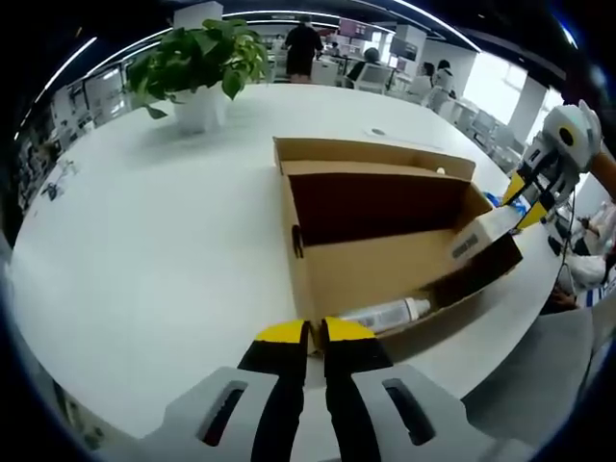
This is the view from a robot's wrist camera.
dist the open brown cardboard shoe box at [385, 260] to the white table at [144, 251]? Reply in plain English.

Looks like 0.326 meters.

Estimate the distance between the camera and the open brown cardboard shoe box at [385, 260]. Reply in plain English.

0.247 meters.

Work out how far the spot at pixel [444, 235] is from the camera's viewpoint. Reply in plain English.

About 0.289 meters from the camera.

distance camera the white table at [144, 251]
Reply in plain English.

The camera is 0.205 meters from the white table at [144, 251].

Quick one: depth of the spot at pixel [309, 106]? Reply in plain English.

That's 0.583 meters.

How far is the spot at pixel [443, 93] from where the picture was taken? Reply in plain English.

Approximately 2.514 meters.

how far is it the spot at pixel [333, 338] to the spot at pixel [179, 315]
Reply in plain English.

It's about 0.181 meters.

